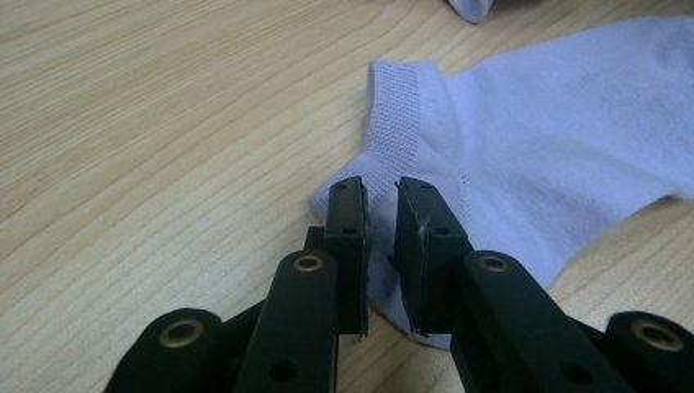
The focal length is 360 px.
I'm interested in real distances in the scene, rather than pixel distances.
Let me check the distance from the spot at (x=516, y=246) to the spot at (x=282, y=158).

Estimated: 8.6 cm.

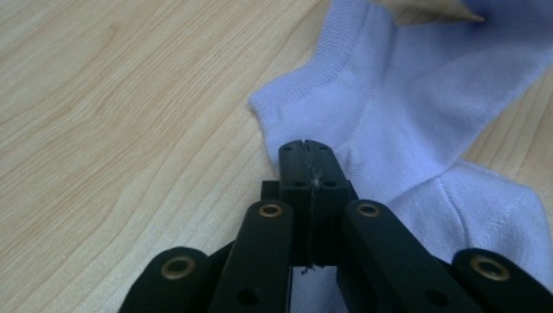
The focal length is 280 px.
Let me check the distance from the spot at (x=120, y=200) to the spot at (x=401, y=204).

Estimated: 11.2 cm.

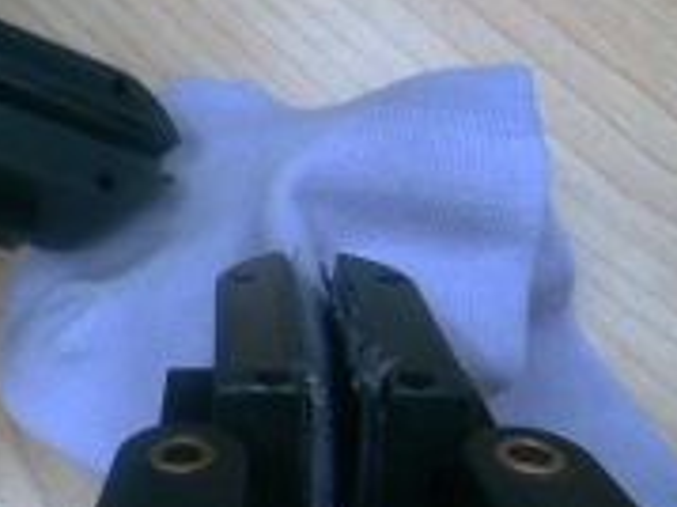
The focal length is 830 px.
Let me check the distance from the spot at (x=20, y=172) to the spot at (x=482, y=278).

Estimated: 6.1 cm.

